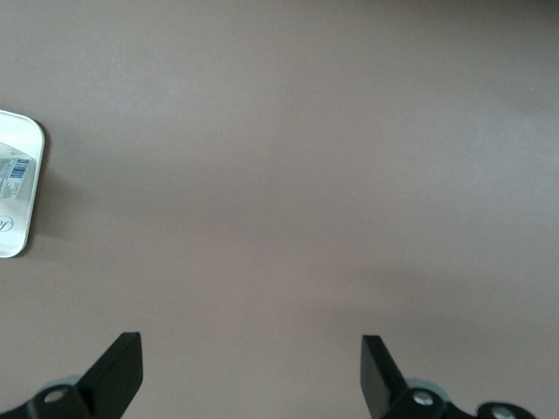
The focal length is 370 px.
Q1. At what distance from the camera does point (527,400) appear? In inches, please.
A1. Depth: 24 inches.

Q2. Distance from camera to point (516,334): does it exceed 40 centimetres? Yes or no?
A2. Yes

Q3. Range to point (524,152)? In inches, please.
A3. Roughly 22 inches.

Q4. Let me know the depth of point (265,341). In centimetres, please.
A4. Roughly 60 centimetres from the viewpoint.

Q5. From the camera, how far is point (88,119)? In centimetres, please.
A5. About 55 centimetres from the camera.

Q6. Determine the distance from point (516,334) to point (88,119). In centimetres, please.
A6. It comes to 75 centimetres.

